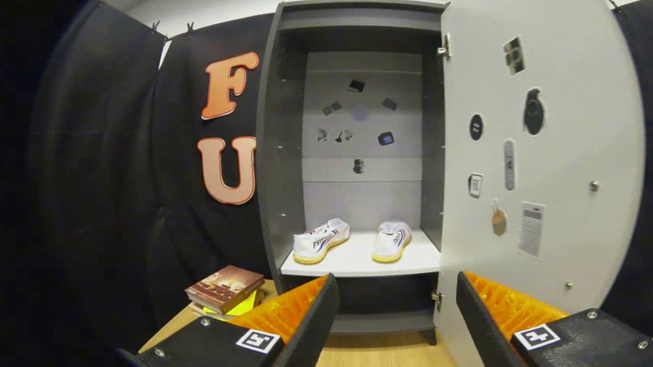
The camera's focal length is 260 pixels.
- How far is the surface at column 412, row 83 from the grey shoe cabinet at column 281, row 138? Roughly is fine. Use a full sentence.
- In the real scene, the surface at column 412, row 83 and the grey shoe cabinet at column 281, row 138 are separated by 44 centimeters, point to point.
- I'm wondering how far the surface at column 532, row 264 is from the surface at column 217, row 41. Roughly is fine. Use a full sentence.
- The surface at column 217, row 41 and the surface at column 532, row 264 sit about 141 centimeters from each other.
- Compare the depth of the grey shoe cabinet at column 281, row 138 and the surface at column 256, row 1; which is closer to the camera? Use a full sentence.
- Of the grey shoe cabinet at column 281, row 138 and the surface at column 256, row 1, nearest the camera position is the grey shoe cabinet at column 281, row 138.
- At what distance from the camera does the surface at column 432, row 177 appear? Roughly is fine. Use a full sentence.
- The surface at column 432, row 177 appears at a camera distance of 60 centimeters.
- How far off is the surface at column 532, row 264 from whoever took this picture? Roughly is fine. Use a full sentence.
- Looking through the camera, the surface at column 532, row 264 is about 17 centimeters away.
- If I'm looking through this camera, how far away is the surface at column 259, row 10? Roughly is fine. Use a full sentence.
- The surface at column 259, row 10 has a depth from the camera of 96 centimeters.
